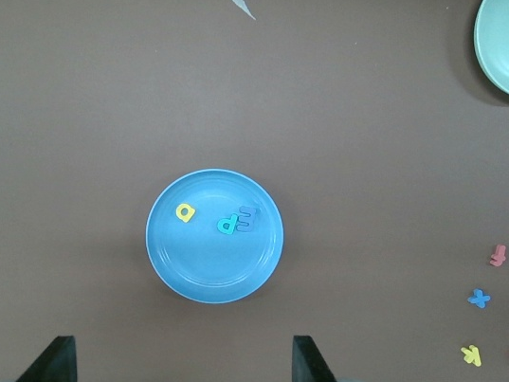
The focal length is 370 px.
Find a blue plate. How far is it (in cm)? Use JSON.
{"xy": [215, 257], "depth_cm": 55.2}
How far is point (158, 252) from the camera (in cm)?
54.1
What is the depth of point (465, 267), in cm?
56.3
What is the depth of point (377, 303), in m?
0.568
